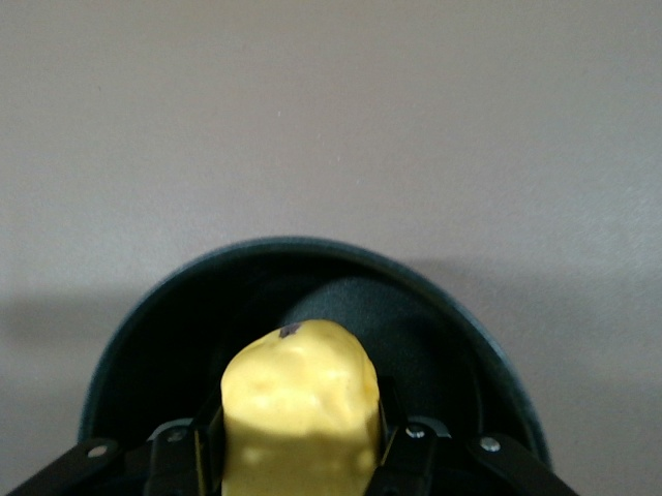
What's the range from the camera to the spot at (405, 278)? 17.9 cm
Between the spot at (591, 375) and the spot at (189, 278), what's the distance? 18.9 cm
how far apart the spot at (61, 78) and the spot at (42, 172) 6.4 cm
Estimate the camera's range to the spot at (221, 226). 23.4 cm
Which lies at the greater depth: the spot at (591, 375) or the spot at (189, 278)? the spot at (591, 375)
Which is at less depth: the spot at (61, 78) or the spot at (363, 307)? the spot at (363, 307)
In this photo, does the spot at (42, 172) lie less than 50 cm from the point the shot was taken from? yes
